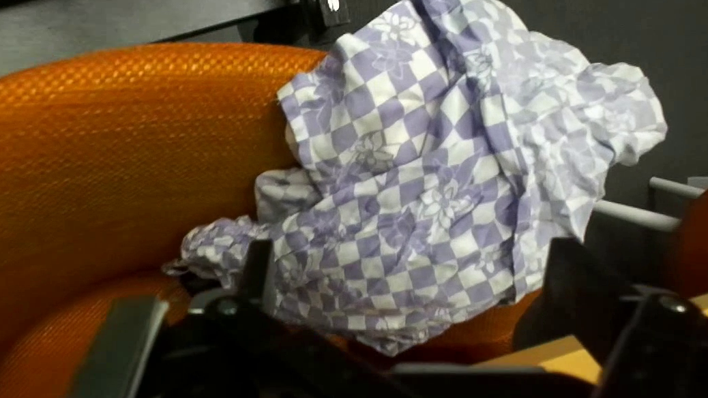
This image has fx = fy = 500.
(1) What's the depth to the orange chair located at <113, 157>? Tell me briefly.
Solution: Roughly 11 inches.
(2) At what distance from the camera does the clothing located at <434, 164> appear? Answer in a sentence.
Solution: The depth is 11 inches.
(3) Now determine: point <514, 372> or point <155, 85>, which is farther from the camera? Tell me briefly.
Solution: Looks like point <155, 85>.
(4) How far apart, point to point, are point <651, 294> and the orange chair located at <113, 157>? Answer in a sentence.
Solution: That's roughly 11 inches.
